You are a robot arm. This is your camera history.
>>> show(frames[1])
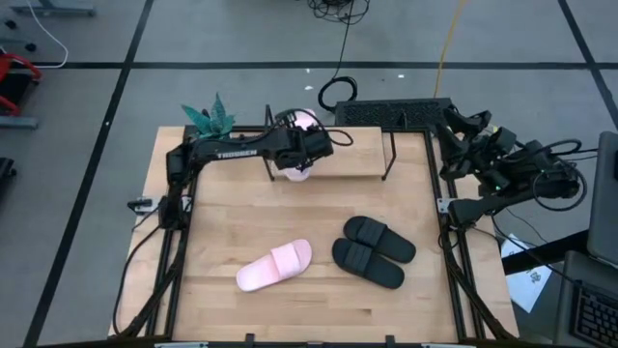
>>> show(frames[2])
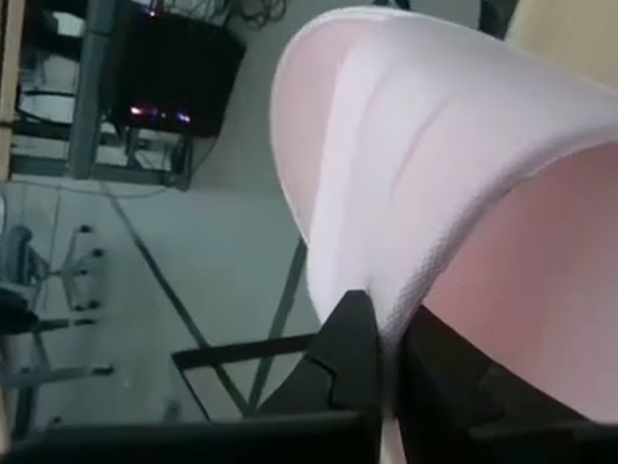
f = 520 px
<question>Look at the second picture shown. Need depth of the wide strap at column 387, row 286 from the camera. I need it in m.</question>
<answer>0.10</answer>
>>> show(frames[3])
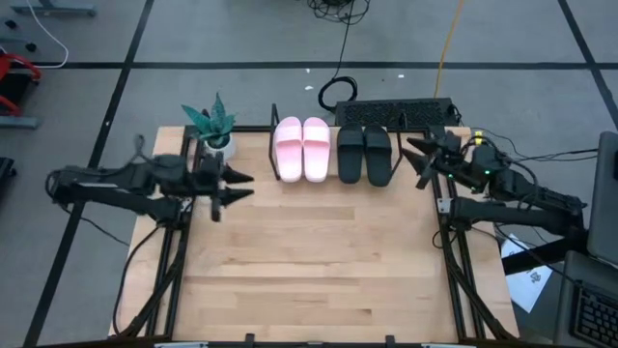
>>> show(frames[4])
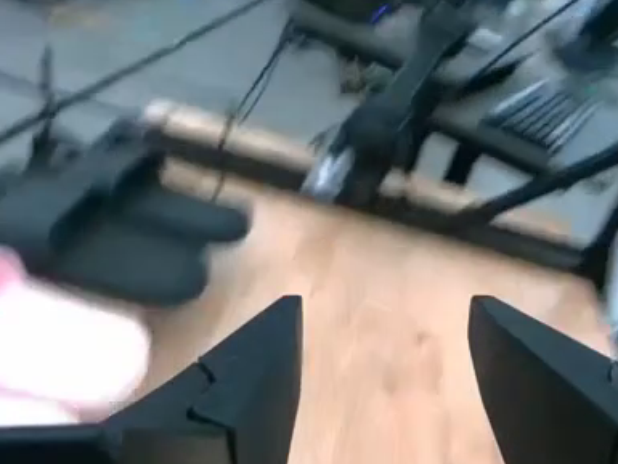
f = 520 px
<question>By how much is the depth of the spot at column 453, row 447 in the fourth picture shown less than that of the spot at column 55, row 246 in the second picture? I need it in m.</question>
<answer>3.56</answer>
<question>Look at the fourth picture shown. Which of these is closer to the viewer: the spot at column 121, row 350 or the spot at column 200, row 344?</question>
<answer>spot at column 121, row 350</answer>
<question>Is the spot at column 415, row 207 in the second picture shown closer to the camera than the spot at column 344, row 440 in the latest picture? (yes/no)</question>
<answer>Yes.</answer>
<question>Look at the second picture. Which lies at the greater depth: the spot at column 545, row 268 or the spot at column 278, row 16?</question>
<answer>spot at column 278, row 16</answer>
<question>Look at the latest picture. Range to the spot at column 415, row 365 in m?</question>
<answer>0.57</answer>
